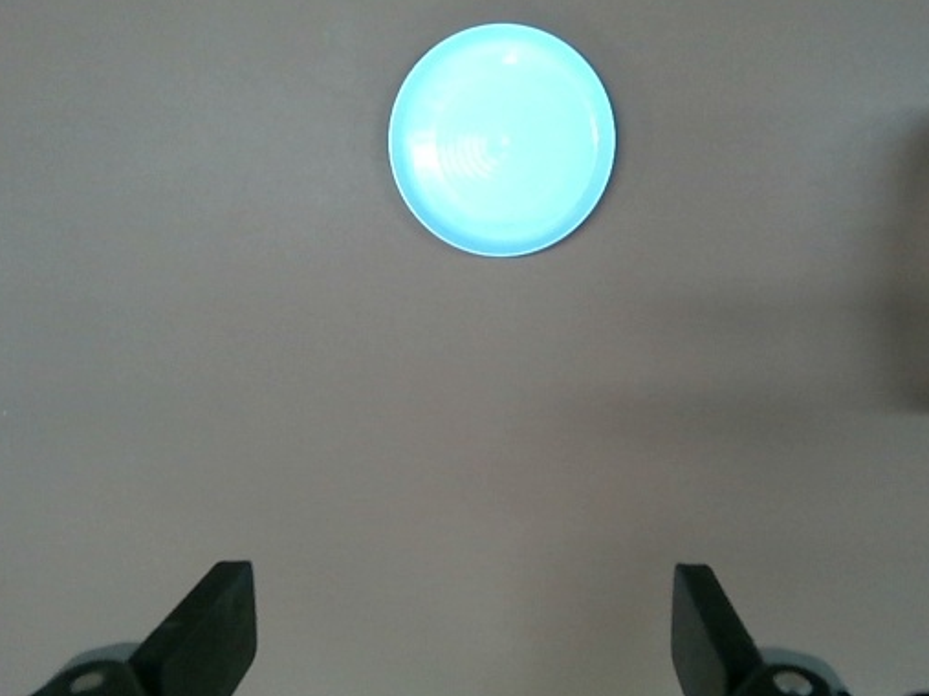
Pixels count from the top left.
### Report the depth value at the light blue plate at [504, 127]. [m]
0.59m

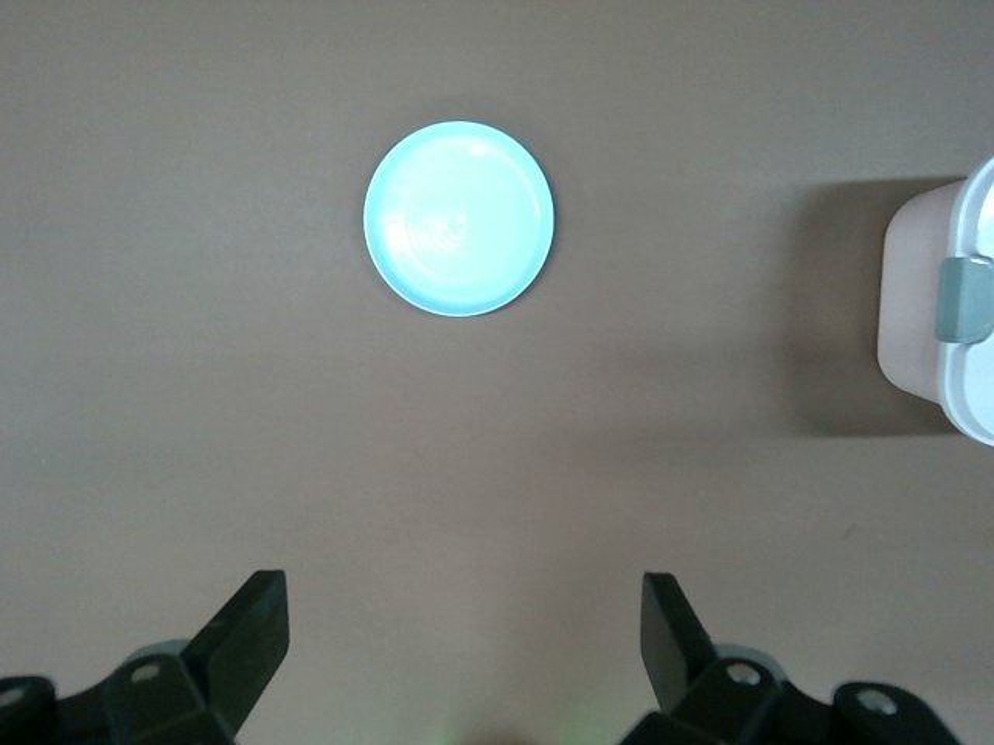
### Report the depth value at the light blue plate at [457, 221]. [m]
0.60m

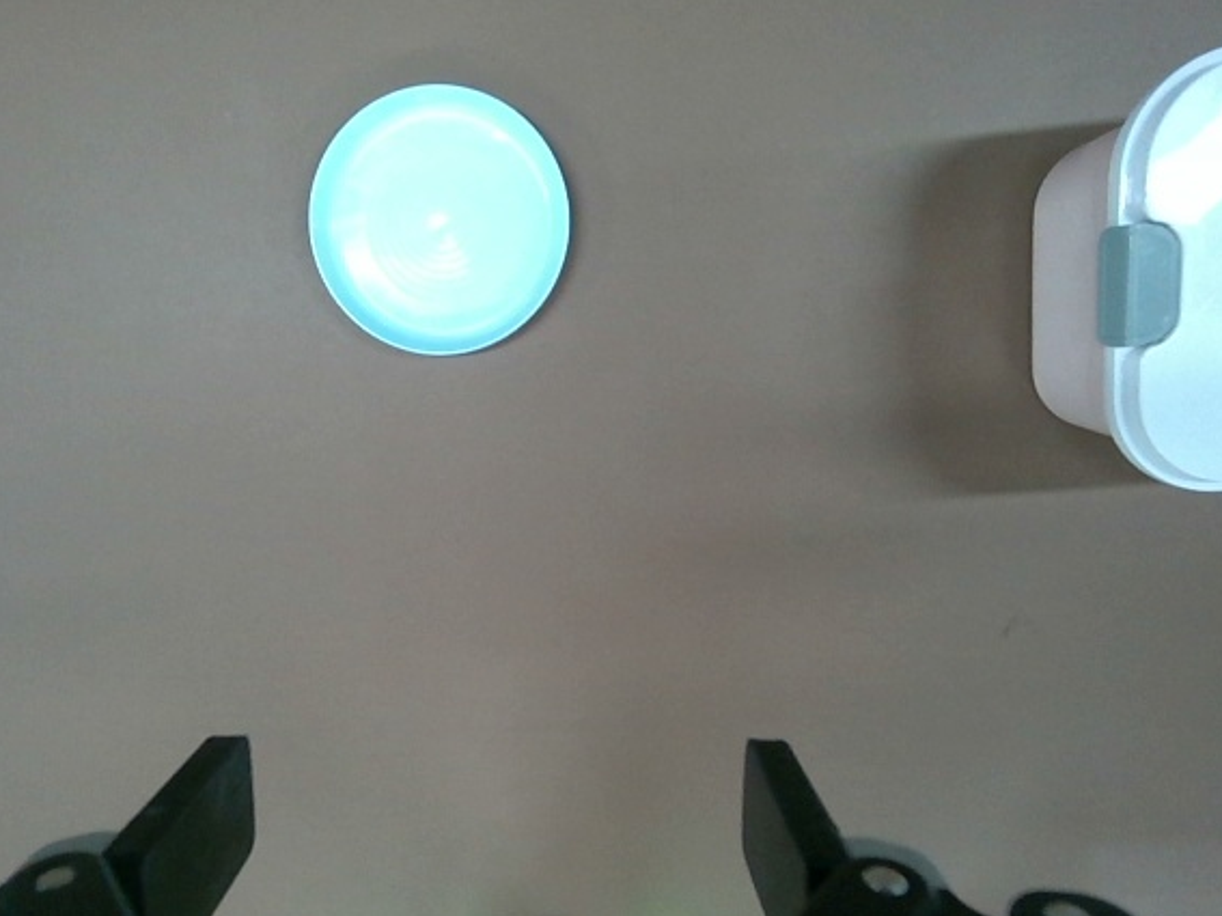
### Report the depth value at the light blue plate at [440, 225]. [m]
0.60m

